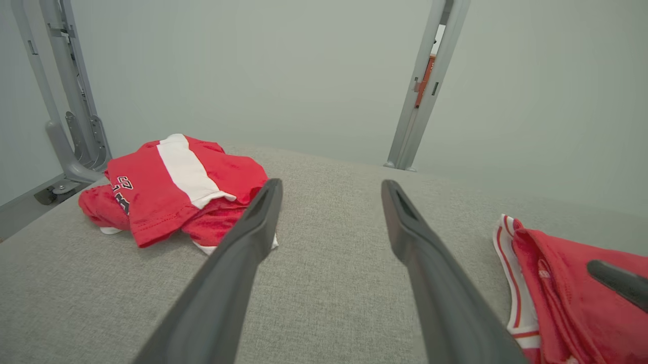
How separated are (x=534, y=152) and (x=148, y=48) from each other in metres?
1.187

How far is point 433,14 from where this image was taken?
0.604 meters

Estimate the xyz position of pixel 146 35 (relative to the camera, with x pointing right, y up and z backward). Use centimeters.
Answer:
(-50.4, 39.4, -68.5)

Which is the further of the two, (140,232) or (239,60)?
(239,60)

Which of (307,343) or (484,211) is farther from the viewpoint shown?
(484,211)

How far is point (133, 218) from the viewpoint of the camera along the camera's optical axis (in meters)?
0.229

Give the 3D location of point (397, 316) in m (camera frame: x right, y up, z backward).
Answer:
(0.064, -0.125, -0.215)

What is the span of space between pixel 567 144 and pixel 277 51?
0.891m

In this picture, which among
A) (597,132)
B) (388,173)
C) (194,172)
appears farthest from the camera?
(597,132)

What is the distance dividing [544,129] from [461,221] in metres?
0.607

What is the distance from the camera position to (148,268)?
225mm

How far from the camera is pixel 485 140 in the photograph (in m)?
0.735

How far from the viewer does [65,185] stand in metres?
0.771

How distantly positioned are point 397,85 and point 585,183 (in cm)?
70.7

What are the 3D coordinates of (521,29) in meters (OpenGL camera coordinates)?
(0.485, 0.355, -0.590)

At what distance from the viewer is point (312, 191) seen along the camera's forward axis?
1.165ft

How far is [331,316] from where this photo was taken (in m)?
0.209

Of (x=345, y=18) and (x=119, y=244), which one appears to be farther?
(x=345, y=18)

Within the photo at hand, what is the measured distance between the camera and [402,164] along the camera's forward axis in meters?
0.805

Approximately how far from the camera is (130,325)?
185 mm

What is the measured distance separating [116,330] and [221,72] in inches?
27.34

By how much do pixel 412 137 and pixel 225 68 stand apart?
59.1 cm

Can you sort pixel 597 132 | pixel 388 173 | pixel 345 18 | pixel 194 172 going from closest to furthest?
pixel 194 172, pixel 388 173, pixel 345 18, pixel 597 132
